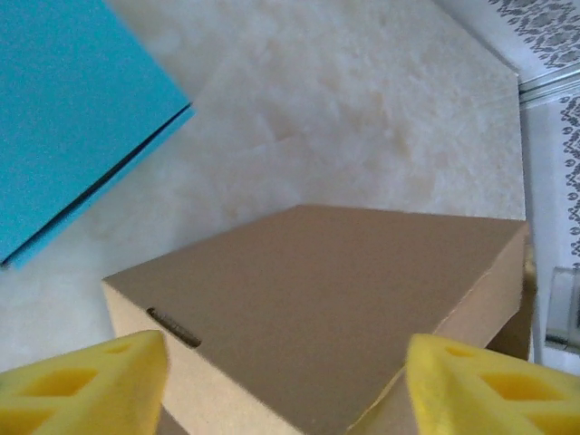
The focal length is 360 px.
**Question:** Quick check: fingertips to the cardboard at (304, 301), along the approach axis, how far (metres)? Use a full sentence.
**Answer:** The forward distance from the fingertips along the gripper's pointing direction to the cardboard at (304, 301) is 0.044 m.

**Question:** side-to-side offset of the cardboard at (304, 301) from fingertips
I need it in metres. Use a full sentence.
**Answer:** The left/right displacement of the cardboard at (304, 301) relative to the tool tip is 0.007 m to the right.

